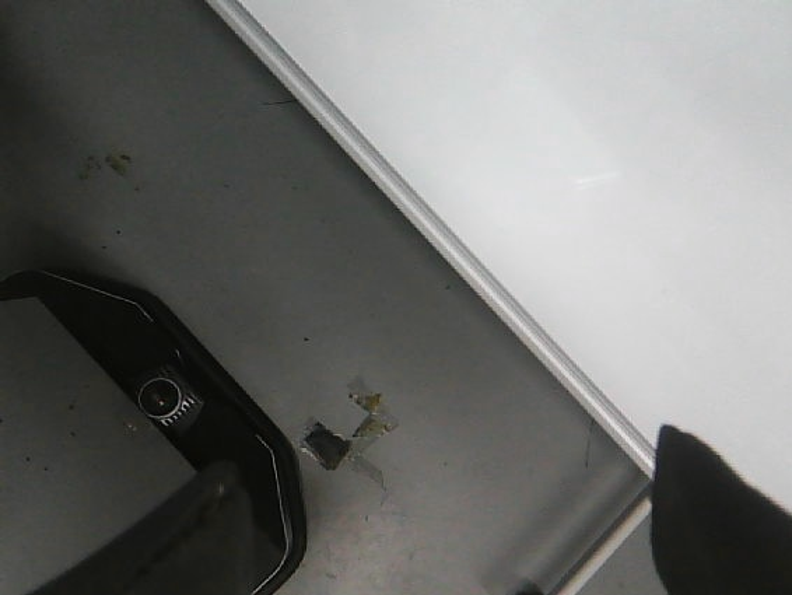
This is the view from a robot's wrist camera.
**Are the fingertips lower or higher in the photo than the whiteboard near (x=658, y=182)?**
lower

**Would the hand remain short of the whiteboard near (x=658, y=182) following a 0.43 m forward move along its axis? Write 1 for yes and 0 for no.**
0

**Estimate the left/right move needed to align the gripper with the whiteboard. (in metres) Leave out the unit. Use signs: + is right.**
0.094

